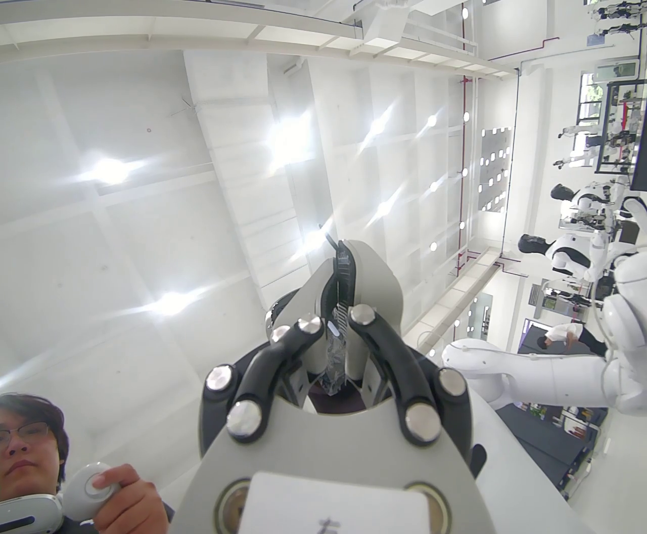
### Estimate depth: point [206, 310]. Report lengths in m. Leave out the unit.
4.801

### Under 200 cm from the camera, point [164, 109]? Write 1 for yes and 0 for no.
0

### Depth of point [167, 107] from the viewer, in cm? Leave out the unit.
383.0

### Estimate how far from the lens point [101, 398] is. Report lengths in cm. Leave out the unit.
383.9

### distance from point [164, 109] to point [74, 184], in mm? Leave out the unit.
1829

